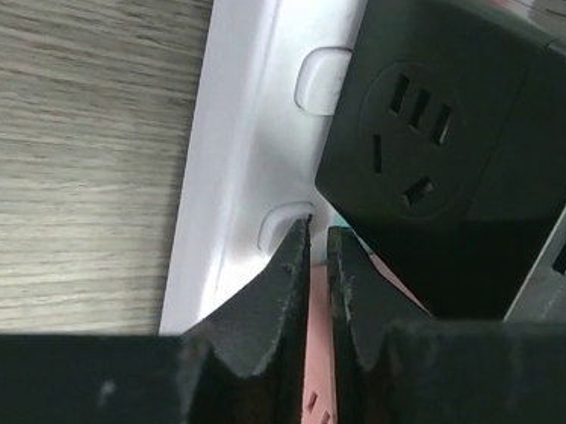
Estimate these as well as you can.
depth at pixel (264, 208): 5.6 in
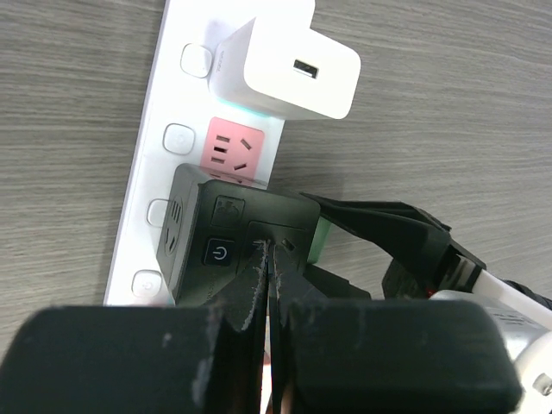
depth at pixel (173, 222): 6.5 in
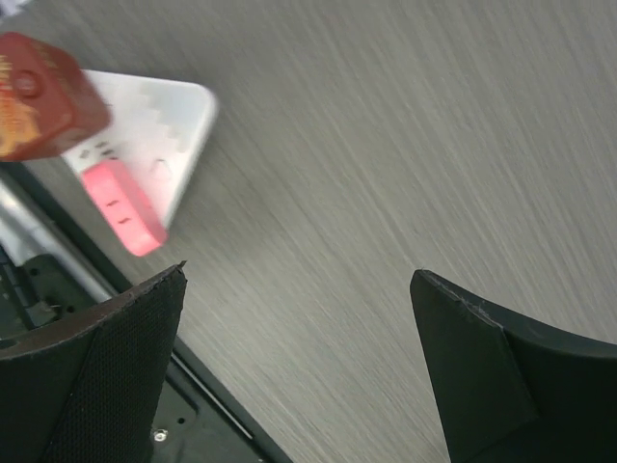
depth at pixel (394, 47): 14.0 in
